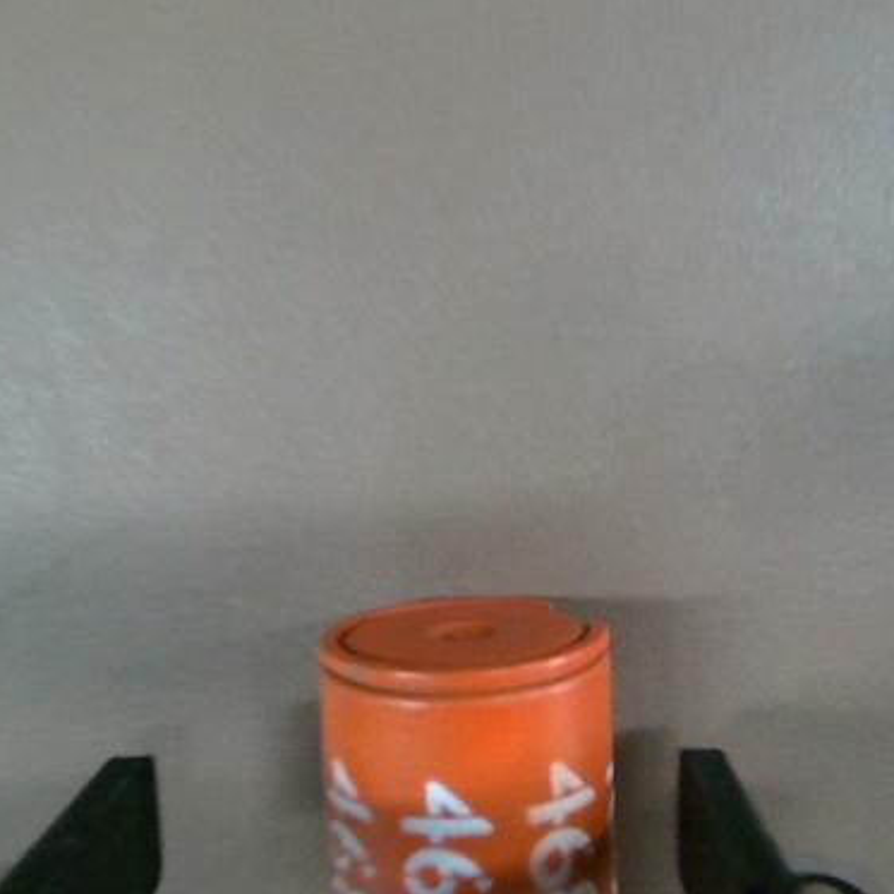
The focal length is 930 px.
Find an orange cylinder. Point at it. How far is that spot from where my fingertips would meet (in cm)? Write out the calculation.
Where the fingertips would meet: pixel (421, 779), depth ≈ 16.4 cm
Orange cylinder: pixel (466, 804), depth ≈ 12.4 cm
Forward = object depth - fingertip depth = 12.4 - 16.4 = -4.0 cm
Right of the fingertips ≈ 0.8 cm
Down from the fingertips ≈ -1.2 cm
Straight-line distance = sqrt(forward^2 + right^2 + down^2) = sqrt((-4.0)^2 + 0.8^2 + (-1.2)^2) = 4.3 cm
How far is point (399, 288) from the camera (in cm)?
16.6
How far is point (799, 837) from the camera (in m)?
0.162
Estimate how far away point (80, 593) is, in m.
0.175
